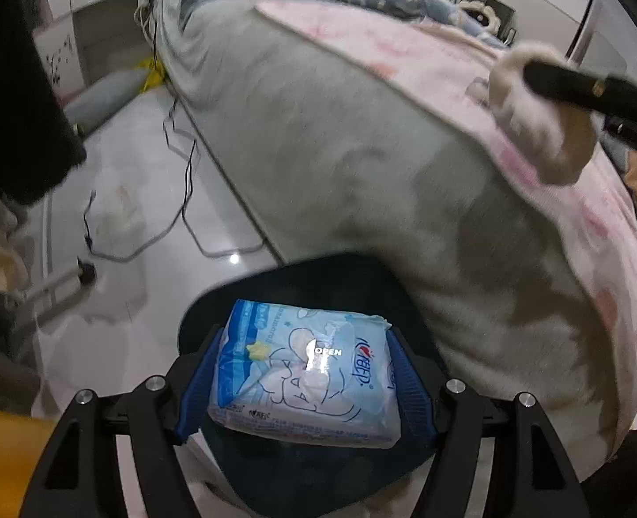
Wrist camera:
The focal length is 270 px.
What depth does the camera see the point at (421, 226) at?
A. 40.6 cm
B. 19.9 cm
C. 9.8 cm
B
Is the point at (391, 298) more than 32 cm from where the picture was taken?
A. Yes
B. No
B
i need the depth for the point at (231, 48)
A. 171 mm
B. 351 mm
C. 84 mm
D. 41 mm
B
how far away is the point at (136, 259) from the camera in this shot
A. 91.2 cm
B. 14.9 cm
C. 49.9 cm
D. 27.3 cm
C
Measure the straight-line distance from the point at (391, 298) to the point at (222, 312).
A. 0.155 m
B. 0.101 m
A
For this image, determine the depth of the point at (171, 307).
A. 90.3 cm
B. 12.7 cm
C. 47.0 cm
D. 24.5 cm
C
